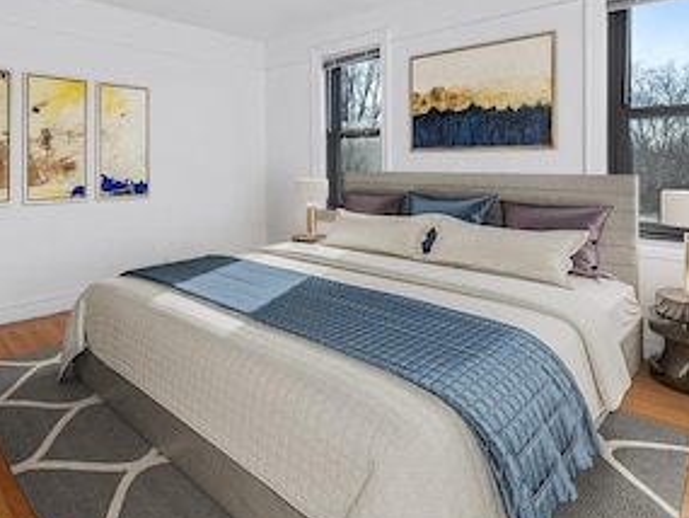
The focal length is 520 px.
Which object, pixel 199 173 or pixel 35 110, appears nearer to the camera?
pixel 35 110

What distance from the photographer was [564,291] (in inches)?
99.5

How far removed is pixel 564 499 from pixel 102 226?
395 centimetres

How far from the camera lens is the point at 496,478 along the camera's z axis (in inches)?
58.8

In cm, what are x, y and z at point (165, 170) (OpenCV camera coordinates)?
(-166, -88, 474)

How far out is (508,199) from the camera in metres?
3.52

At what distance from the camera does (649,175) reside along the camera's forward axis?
3106mm

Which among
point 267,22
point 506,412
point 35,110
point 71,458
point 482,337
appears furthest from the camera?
point 267,22

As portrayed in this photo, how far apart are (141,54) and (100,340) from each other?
9.33 feet

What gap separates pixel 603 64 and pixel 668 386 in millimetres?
1865

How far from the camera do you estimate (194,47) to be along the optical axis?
4.70 meters

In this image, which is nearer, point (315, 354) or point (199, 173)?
point (315, 354)

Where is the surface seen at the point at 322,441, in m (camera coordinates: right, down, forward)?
(-0.06, 0.48, 1.55)

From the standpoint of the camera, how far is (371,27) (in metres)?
4.24

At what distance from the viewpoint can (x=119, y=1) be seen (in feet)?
13.0

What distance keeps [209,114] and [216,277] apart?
2.72m

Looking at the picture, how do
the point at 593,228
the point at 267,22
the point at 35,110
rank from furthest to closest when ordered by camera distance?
the point at 267,22 > the point at 35,110 > the point at 593,228

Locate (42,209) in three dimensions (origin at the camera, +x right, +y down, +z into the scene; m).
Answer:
(-2.35, -0.45, 4.05)

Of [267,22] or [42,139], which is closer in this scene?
[42,139]

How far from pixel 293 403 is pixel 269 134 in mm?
4229

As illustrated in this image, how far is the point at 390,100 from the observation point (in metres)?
4.18

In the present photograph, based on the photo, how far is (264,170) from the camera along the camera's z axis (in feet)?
18.2

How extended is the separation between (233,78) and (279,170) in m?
1.05
